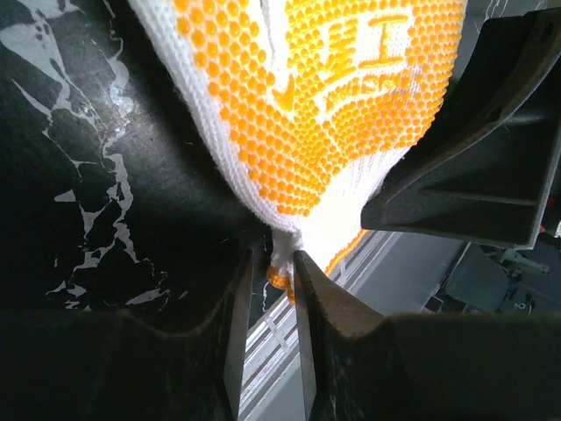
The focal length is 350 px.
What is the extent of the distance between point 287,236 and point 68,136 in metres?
0.09

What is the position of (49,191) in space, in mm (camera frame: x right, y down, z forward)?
(-53, -5, 80)

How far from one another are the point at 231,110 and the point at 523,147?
13.9 cm

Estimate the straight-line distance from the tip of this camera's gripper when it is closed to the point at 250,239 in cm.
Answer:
1.2

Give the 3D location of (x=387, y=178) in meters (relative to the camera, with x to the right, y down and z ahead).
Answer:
(0.059, -0.018, 0.178)

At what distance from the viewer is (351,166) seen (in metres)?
0.15

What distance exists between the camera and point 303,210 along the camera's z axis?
13.0cm

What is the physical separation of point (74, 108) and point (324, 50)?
0.255ft

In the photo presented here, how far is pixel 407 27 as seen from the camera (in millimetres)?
127

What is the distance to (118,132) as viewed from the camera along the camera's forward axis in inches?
3.41

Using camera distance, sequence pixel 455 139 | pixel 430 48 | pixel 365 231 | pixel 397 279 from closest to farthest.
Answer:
1. pixel 430 48
2. pixel 455 139
3. pixel 365 231
4. pixel 397 279

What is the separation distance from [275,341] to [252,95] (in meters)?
0.17

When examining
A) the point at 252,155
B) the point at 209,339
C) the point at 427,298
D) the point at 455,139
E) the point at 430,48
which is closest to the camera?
the point at 209,339

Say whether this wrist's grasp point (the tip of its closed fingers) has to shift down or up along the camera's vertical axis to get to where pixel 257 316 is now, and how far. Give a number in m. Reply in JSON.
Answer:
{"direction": "down", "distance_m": 0.037}

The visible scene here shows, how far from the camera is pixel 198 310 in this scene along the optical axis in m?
0.08

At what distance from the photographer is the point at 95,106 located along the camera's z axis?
8.0cm

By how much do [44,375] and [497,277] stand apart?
7.655 ft

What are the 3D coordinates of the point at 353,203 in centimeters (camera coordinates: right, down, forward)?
(3.8, -0.5, 16.6)

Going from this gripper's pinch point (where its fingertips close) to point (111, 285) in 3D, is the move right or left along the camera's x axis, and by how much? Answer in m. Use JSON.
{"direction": "left", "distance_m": 0.049}

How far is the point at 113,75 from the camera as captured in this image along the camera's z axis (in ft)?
0.26

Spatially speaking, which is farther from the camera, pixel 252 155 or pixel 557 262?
pixel 557 262

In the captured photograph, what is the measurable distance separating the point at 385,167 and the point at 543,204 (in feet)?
0.23

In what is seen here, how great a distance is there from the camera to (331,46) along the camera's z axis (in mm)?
114

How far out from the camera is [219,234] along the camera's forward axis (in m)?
0.13

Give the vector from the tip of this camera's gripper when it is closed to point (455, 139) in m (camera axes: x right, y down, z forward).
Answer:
(0.085, -0.053, 0.010)

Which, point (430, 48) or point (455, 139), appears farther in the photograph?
point (455, 139)
